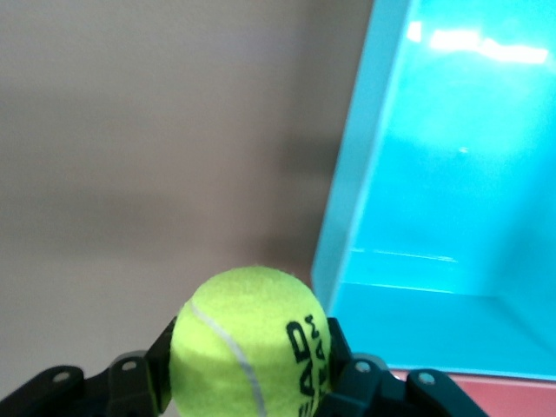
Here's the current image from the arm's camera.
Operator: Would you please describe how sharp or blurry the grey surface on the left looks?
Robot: Blurry and out of focus
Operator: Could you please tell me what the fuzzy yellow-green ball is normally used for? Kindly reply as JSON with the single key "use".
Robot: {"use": "playing tennis"}
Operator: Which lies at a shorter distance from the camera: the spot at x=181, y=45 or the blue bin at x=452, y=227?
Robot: spot at x=181, y=45
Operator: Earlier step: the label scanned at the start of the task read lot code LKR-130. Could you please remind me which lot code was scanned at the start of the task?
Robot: The lot code scanned was LKR-130.
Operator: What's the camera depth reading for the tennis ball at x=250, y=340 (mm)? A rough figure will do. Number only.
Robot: 115
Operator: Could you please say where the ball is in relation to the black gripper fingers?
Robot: Between the gripper fingers
